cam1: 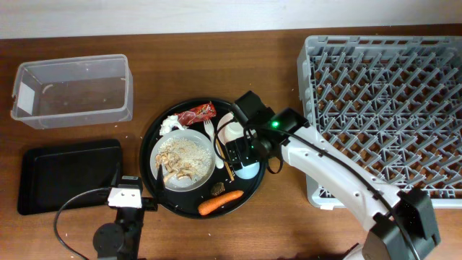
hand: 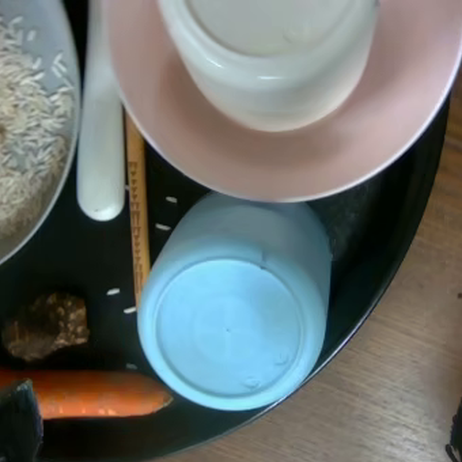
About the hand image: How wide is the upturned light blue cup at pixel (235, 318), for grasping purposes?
5.9 cm
